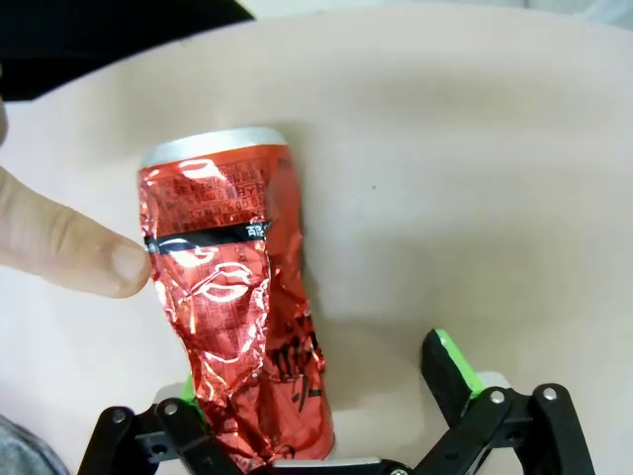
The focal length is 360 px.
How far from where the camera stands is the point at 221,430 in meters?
0.101

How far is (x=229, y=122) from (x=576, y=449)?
16.0 centimetres

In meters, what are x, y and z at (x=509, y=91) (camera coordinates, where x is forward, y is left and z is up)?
(0.114, -0.074, 0.058)

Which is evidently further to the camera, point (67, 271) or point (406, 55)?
point (406, 55)

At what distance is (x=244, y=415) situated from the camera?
4.02 inches

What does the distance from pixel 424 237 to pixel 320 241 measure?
40mm

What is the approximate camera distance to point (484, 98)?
117mm

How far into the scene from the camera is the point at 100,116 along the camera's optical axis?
0.492 ft

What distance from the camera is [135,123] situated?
0.147m

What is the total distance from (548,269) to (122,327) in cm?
20.8

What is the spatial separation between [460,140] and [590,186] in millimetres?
60

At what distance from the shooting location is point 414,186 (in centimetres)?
13.0

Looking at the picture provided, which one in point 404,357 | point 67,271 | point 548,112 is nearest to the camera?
point 67,271

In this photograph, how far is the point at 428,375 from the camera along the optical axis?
0.128 m

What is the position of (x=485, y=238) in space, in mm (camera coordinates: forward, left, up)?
(128, -65, 3)

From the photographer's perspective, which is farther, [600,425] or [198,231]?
[600,425]

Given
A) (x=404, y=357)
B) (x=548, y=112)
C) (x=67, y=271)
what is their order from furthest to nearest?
(x=404, y=357), (x=548, y=112), (x=67, y=271)

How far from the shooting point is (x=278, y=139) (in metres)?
0.109

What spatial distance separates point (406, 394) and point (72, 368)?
210 mm

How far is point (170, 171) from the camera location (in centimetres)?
10.5

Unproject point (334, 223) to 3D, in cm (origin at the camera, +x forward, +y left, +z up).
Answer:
(13.9, -0.8, 0.9)

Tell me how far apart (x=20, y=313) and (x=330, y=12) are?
27.5 centimetres

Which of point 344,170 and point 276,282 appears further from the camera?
point 344,170
